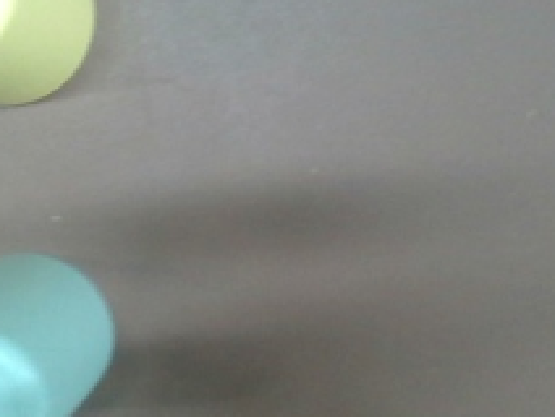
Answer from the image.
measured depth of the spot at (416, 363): 31.9 cm
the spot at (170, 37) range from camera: 29.2 cm
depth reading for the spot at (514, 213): 31.3 cm
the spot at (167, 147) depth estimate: 29.7 cm
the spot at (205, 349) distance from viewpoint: 31.0 cm
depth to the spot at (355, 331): 31.5 cm
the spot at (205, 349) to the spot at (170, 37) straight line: 13.7 cm
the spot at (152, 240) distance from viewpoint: 30.2 cm
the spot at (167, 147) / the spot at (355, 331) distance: 11.6 cm
